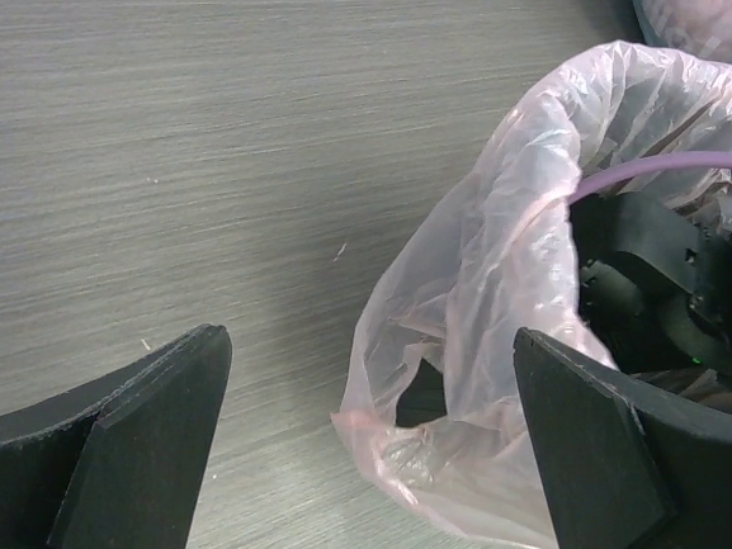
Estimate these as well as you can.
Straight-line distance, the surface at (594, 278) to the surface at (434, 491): 5 in.
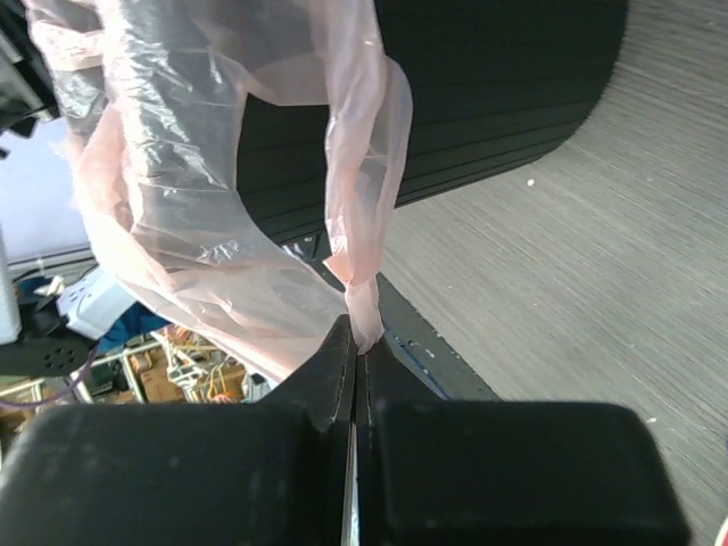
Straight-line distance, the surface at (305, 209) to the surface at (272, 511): 6 in.
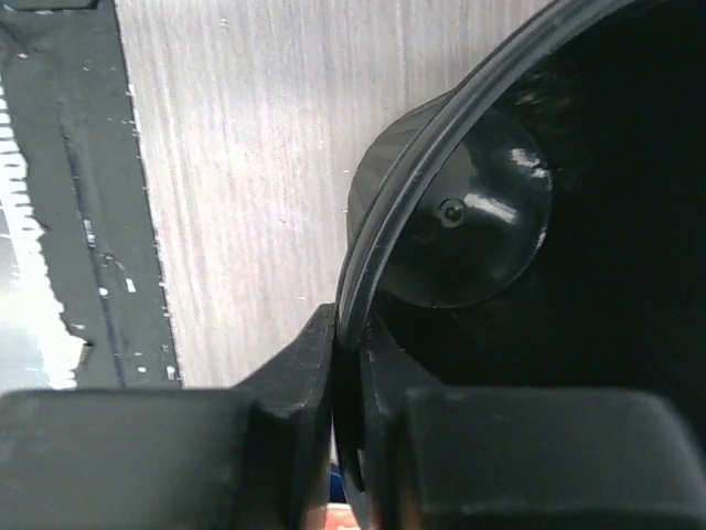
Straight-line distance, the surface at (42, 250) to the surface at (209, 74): 9 in.
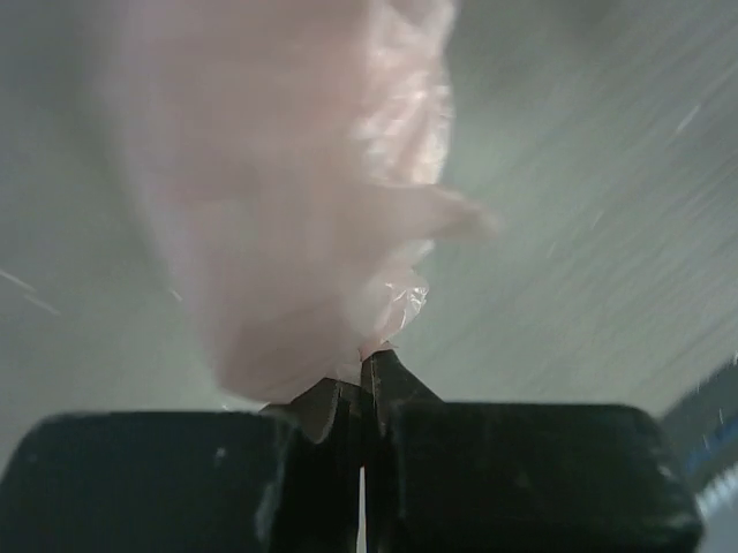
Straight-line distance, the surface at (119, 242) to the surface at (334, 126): 5 in.
